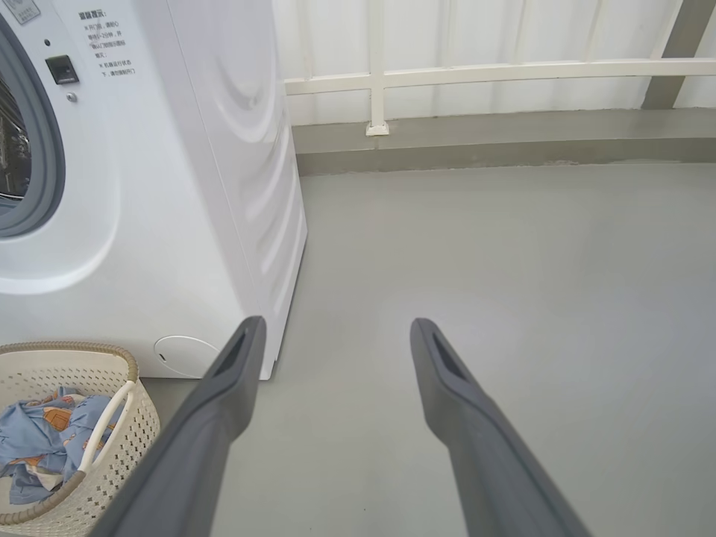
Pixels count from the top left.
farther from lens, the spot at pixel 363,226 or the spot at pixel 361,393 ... spot at pixel 363,226
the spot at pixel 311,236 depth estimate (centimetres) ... 85.9
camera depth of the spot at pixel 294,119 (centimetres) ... 119.0
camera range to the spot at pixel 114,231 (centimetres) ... 37.7
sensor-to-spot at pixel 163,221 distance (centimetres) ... 36.6
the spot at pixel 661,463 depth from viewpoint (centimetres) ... 45.3
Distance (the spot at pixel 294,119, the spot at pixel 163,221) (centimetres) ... 93.0
